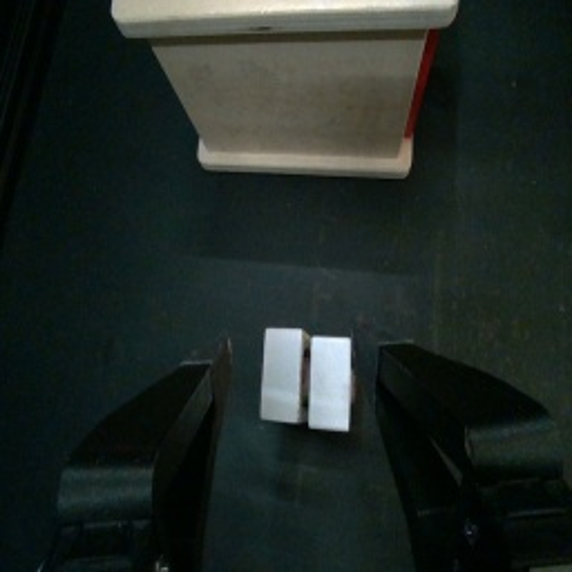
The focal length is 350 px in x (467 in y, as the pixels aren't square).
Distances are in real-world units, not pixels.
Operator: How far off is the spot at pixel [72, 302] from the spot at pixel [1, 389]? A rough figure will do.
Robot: Measured in 3D, the distance from the spot at pixel [1, 389] to the spot at pixel [72, 302] is 3 inches.
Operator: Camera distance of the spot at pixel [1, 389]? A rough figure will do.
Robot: Seen from the camera, the spot at pixel [1, 389] lies at a depth of 10 inches.
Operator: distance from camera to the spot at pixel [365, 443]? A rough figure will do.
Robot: The distance from the camera to the spot at pixel [365, 443] comes out to 8 inches.
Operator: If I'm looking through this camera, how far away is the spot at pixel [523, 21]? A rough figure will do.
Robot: The z-distance from the camera to the spot at pixel [523, 21] is 9 inches.
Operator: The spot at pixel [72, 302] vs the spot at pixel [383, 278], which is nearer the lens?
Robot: In the comparison between the spot at pixel [72, 302] and the spot at pixel [383, 278], the closer to the camera is the spot at pixel [383, 278].
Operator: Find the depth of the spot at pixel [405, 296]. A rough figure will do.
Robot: Relative to the camera, the spot at pixel [405, 296] sits at a depth of 8 inches.
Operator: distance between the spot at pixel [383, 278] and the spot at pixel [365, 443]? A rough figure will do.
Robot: A string stretched from the spot at pixel [383, 278] to the spot at pixel [365, 443] would measure 3 inches.
